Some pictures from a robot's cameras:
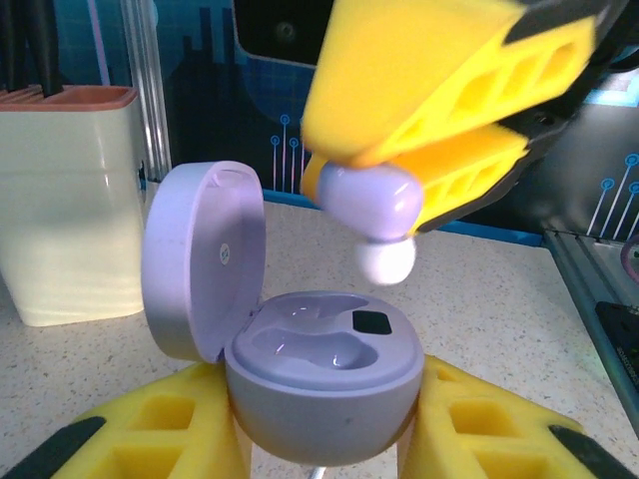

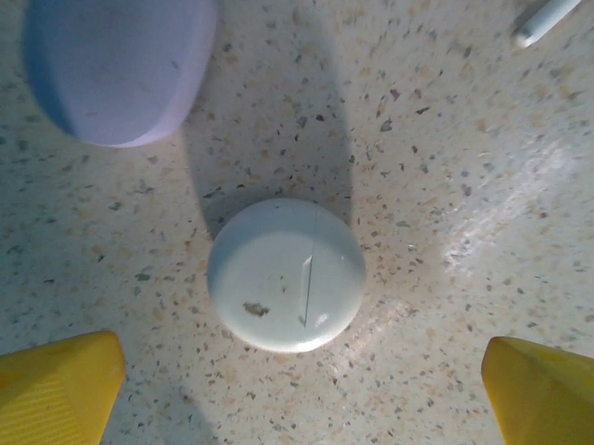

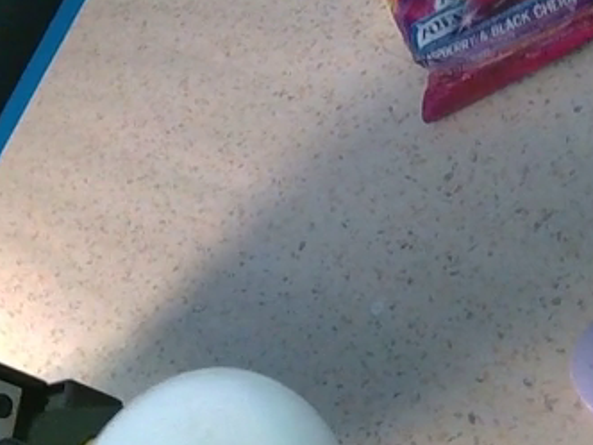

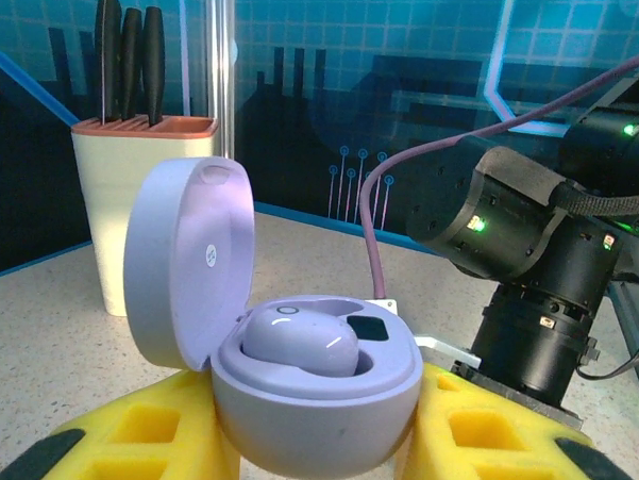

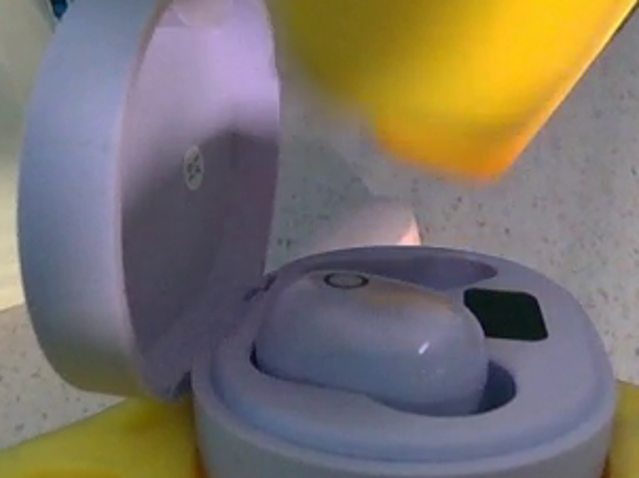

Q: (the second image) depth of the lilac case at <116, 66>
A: The distance between the lens and the lilac case at <116, 66> is 3.4 inches.
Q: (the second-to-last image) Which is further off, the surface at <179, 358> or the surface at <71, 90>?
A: Of the surface at <179, 358> and the surface at <71, 90>, the one farther from the camera is the surface at <71, 90>.
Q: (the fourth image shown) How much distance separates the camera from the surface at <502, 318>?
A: The z-distance from the camera to the surface at <502, 318> is 9.9 inches.
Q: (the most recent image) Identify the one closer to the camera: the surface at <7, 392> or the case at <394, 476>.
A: Comparing how far the surface at <7, 392> and the case at <394, 476> are from the camera, the nearer is the case at <394, 476>.
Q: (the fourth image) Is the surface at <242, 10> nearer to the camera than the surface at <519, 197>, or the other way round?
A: Looking at the surface at <519, 197> and the surface at <242, 10>, what sits nearer the lens is the surface at <519, 197>.
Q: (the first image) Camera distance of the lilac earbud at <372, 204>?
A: From the lens, the lilac earbud at <372, 204> is about 2.8 inches away.
